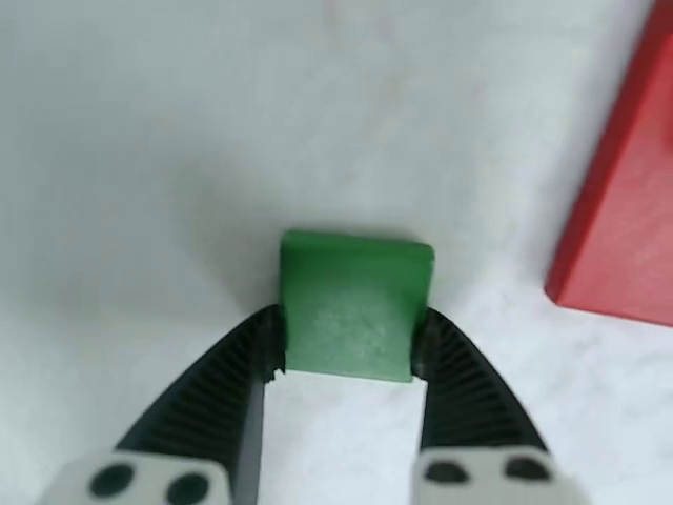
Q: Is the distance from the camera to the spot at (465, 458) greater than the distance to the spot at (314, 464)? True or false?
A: False.
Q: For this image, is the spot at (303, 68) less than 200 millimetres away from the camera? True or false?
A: True.
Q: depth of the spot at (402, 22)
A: 94 millimetres.
